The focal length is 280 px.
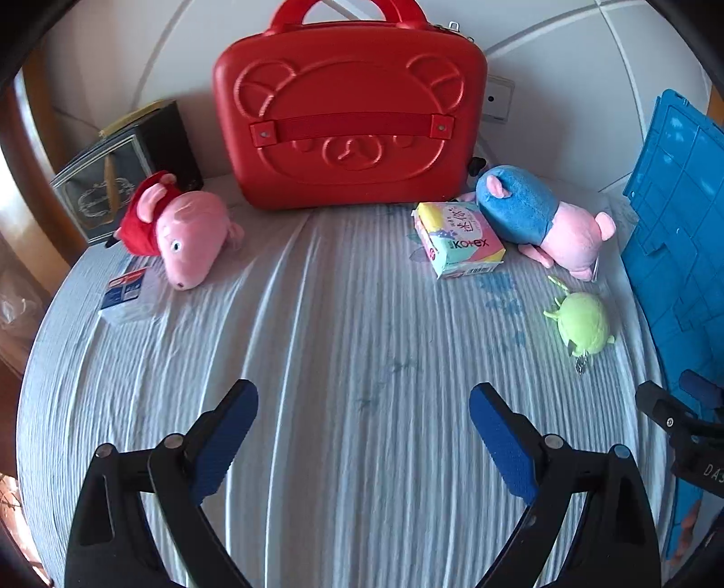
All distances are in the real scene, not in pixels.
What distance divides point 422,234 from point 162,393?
1.037 ft

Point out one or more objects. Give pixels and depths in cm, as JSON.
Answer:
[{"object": "red-dressed pig plush", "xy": [181, 235], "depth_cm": 24.4}, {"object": "blue-dressed pig plush", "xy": [538, 217], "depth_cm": 25.5}, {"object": "red case", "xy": [349, 122], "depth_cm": 23.4}, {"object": "tissue pack", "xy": [459, 238], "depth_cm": 25.4}, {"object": "small flat box", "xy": [127, 294], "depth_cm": 24.0}, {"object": "striped worktop", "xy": [344, 344], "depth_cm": 24.3}]

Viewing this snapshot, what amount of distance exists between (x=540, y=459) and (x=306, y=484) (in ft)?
0.573

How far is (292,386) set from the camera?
0.725 feet

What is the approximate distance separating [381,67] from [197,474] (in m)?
0.304

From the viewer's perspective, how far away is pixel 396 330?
0.819 ft

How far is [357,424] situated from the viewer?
0.669ft

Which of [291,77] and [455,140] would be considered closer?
[291,77]

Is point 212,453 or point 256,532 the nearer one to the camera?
point 212,453

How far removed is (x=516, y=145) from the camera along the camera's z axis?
391 millimetres

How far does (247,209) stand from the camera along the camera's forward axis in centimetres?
35.5

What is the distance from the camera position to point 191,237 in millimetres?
247

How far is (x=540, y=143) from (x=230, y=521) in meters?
0.687

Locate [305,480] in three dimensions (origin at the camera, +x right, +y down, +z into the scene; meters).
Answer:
(-0.042, 0.133, 0.178)

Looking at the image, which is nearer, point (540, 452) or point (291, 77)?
point (540, 452)

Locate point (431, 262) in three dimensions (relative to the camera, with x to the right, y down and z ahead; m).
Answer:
(0.076, -0.047, 0.293)

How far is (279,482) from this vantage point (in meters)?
0.176

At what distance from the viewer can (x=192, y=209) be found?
241 millimetres
